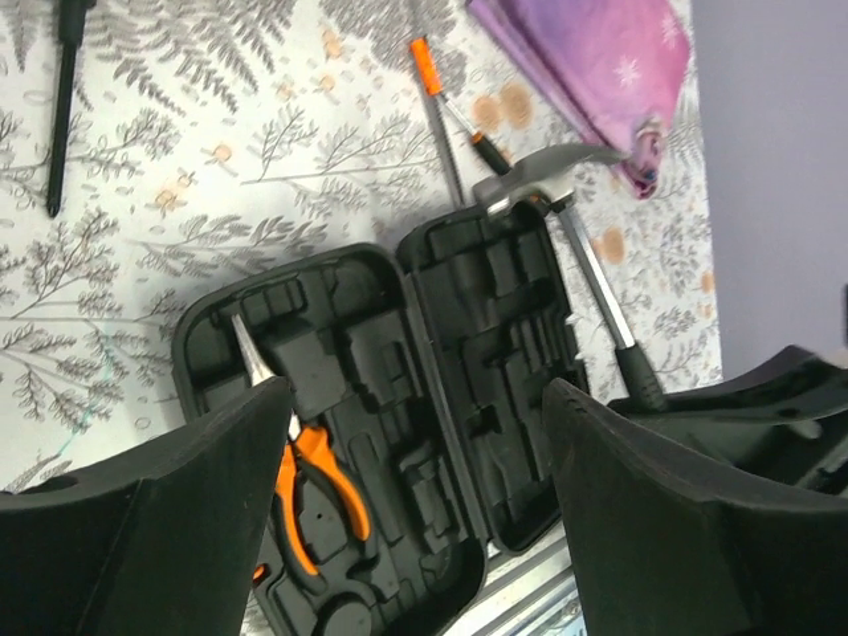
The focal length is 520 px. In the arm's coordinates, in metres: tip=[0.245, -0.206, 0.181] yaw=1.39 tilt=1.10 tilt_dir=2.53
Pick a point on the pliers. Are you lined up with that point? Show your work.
Pliers: pixel (308, 444)
Spot straight below the gripper: (233, 374)
Gap right in the picture ≈ 0.040 m
Gap up in the picture ≈ -0.039 m
Picture right, in the arm's axes = (cos(yaw), sin(yaw)) = (cos(1.39), sin(1.39)) = (0.180, 0.984)
Picture up, in the arm's axes = (-sin(yaw), cos(yaw)) = (-0.984, 0.180)
Move = gap right × picture right + gap up × picture up = 0.040 × (0.180, 0.984) + (-0.039) × (-0.984, 0.180) = (0.046, 0.032) m
New position = tip + move = (0.245, -0.206) + (0.046, 0.032) = (0.291, -0.174) m
Distance to move = √(0.046² + 0.032²) = 0.056 m
Lined up (within 0.02 m)? 0.056 ≥ 0.02, so no
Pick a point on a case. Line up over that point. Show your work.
Case: pixel (422, 351)
Spot straight below the gripper: (233, 374)
Gap right in the picture ≈ 0.116 m
Gap up in the picture ≈ 0.013 m
Picture right, in the arm's axes = (cos(yaw), sin(yaw)) = (cos(1.39), sin(1.39)) = (0.180, 0.984)
Picture up, in the arm's axes = (-sin(yaw), cos(yaw)) = (-0.984, 0.180)
Move = gap right × picture right + gap up × picture up = 0.116 × (0.180, 0.984) + 0.013 × (-0.984, 0.180) = (0.008, 0.116) m
New position = tip + move = (0.245, -0.206) + (0.008, 0.116) = (0.253, -0.090) m
Distance to move = √(0.008² + 0.116²) = 0.116 m
Already lined up (within 0.02 m)? 0.116 ≥ 0.02, so no
